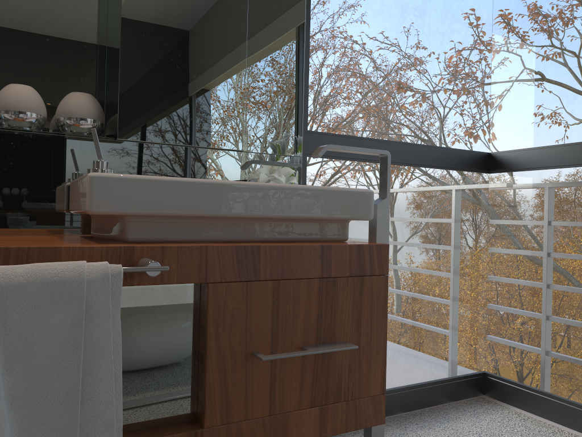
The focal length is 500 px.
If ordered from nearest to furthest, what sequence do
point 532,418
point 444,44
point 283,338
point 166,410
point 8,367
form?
point 8,367, point 166,410, point 283,338, point 532,418, point 444,44

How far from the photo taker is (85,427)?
0.89 metres

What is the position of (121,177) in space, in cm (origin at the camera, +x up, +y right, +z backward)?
(8, -36, -107)

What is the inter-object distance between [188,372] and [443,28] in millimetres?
4455

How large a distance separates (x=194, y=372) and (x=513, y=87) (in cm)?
442

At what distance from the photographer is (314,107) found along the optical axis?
72.8 ft

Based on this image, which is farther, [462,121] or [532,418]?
[462,121]

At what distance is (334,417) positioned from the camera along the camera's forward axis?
1.27m

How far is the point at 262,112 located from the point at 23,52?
75 centimetres

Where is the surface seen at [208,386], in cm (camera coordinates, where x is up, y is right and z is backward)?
(-38, -18, -110)

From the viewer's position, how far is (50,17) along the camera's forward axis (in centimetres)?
156

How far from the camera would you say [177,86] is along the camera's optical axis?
1.52 m

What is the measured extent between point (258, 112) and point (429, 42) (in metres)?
3.41

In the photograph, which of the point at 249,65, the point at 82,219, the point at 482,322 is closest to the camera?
the point at 82,219

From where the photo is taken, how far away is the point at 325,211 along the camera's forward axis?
1.32 meters

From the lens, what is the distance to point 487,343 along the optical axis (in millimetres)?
35606

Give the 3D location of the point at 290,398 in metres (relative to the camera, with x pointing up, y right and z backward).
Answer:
(-0.44, 0.00, -1.20)

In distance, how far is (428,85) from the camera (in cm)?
456

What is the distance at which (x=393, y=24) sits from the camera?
4463mm

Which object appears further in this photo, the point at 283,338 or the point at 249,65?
the point at 249,65

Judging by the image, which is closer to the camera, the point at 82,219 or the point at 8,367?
the point at 8,367

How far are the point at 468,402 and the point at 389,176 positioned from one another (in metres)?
1.17

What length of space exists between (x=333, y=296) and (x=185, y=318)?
370 mm
